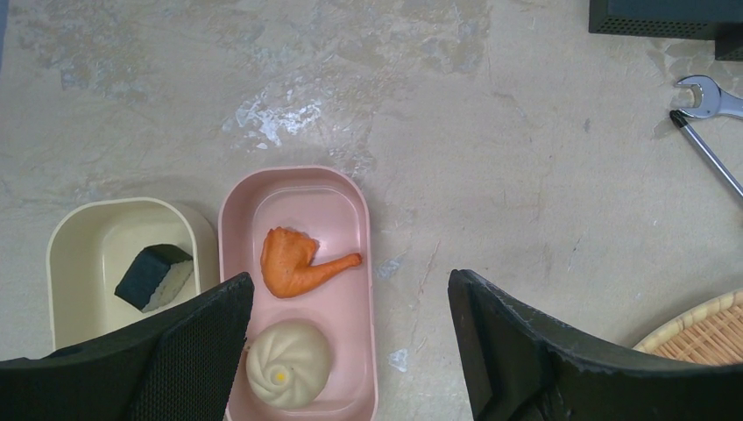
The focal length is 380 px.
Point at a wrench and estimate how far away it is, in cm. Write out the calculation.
Position in the image: (718, 103)
Opposite edges: (709, 78), (709, 117)
Size in the image = 117 - 78 = 39 px
Actual size ≈ 3.0 cm
Distance from the camera = focal length × actual size / size in the image = 380 × 3.0 / 39 = 29.2 cm
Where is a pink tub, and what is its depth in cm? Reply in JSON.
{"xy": [305, 199], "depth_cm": 28.9}
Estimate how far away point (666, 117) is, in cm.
29.3
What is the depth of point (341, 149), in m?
0.296
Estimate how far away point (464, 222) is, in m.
0.291
